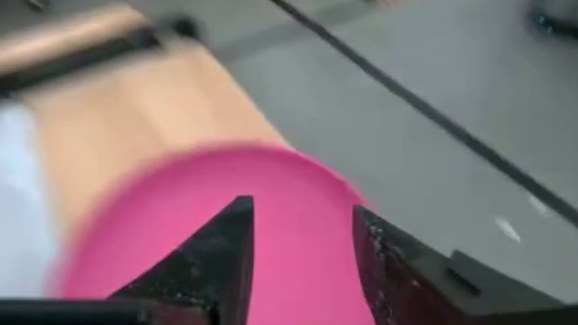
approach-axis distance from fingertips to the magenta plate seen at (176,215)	15.4 cm
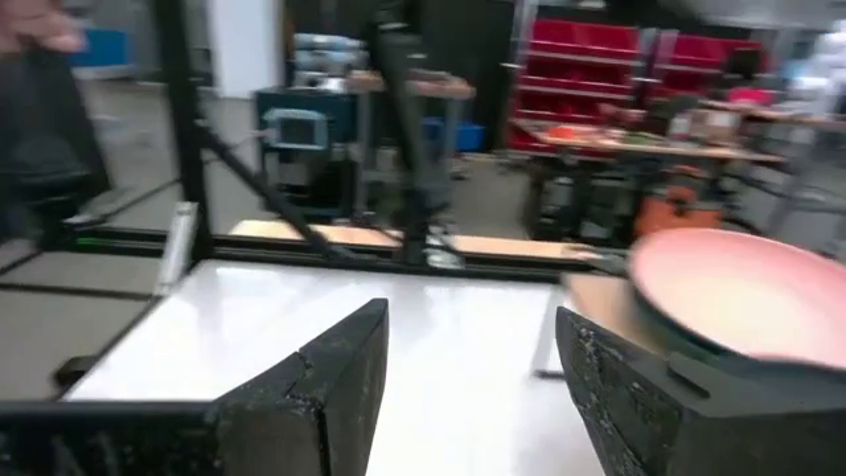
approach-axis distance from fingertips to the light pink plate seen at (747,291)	25.0 cm
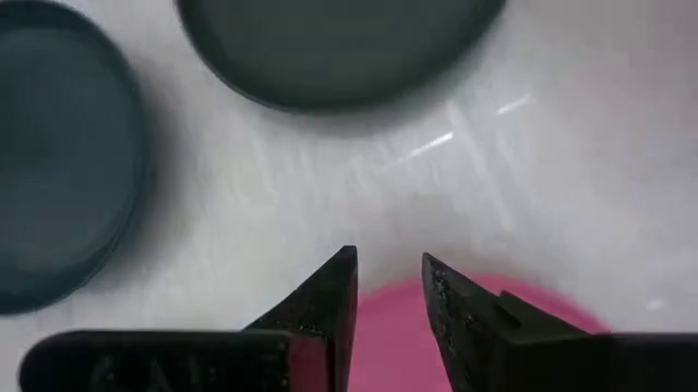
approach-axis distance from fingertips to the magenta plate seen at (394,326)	5.6 cm
